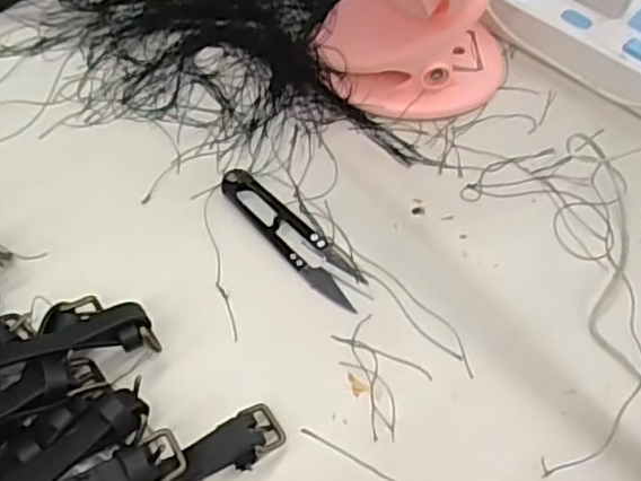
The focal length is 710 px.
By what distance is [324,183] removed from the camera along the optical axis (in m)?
0.386

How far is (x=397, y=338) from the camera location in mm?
353

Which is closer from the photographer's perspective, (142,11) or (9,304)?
(9,304)

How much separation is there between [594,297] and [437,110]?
0.456 feet

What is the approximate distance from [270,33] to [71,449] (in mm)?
273

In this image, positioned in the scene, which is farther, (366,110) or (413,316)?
(366,110)

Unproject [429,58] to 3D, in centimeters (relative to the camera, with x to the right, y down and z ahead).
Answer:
(6.1, -10.2, 39.7)

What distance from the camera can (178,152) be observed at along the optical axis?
40.4 cm

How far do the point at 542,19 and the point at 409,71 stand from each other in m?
0.094

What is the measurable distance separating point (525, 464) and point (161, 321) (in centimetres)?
18.6

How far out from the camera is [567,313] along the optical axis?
0.352 m

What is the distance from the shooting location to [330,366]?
345mm

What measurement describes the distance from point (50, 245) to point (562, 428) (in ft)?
0.894

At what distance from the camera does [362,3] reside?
0.418m

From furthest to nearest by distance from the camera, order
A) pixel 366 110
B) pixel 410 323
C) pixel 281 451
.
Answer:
pixel 366 110
pixel 410 323
pixel 281 451

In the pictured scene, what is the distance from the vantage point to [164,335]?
0.349 meters

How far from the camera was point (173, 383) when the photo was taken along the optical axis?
33.7 cm

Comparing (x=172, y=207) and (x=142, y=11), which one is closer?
(x=172, y=207)

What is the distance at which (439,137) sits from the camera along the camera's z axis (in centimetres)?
41.2

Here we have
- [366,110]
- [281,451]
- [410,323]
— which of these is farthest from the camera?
[366,110]

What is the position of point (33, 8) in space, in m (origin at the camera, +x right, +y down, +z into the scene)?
(-0.185, -0.149, 0.449)

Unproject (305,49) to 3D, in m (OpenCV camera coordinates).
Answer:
(-0.009, -0.118, 0.436)
